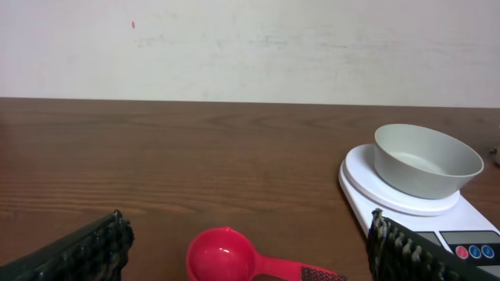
(1) Is the red scoop @ (223,258) beyond where the jaws end up after a 80 millimetres advance along their pointing direction?
Solution: yes
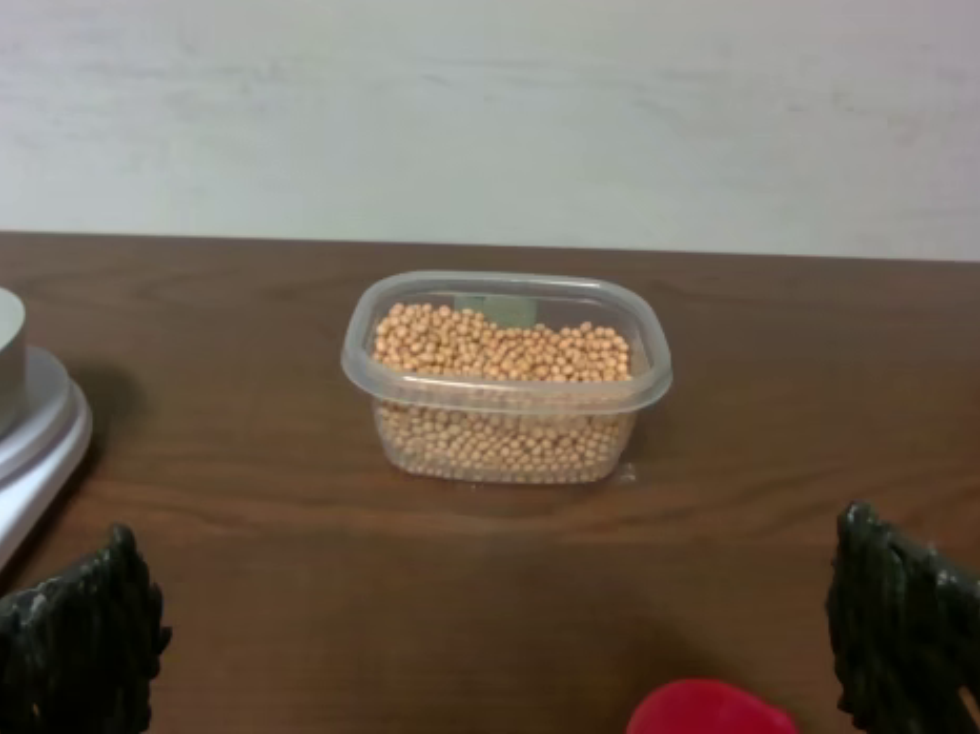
(2) Is the red scoop @ (697,695) beyond where the jaws end up after a 190 millimetres advance along their pointing direction?
Solution: no
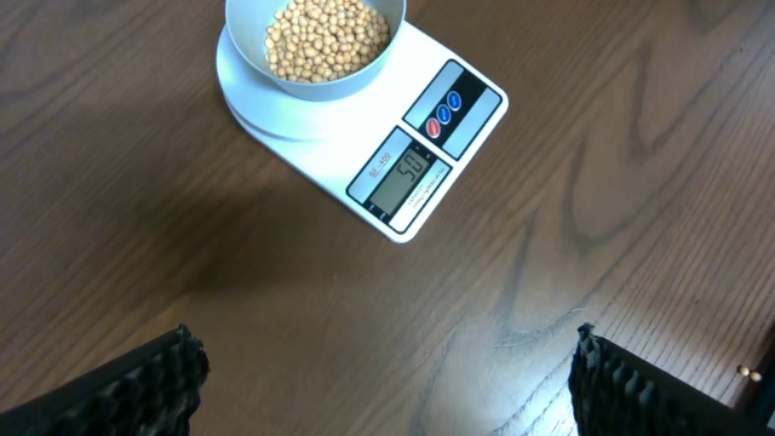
(3) Is the display @ (405,176) beyond where the jaws end up after a 500 millimetres advance along their pointing direction?
Solution: no
